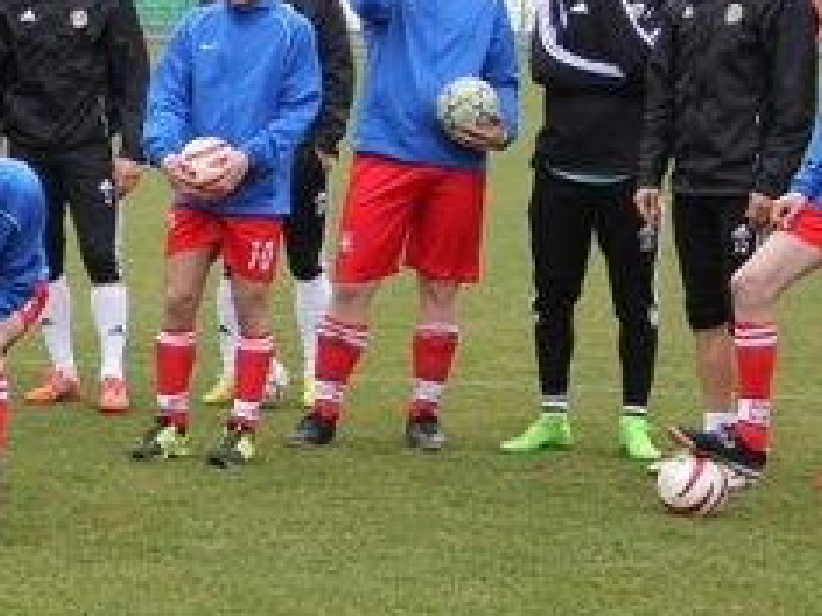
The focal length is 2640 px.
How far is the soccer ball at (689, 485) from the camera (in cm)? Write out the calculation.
Endpoints: (655, 485), (732, 485)
Physical size ≈ 26.4 cm
Size in the image = 732 - 655 = 77 px
Depth = focal length * physical size / size in the image = 2640 * 26.4 / 77 = 905.1 cm
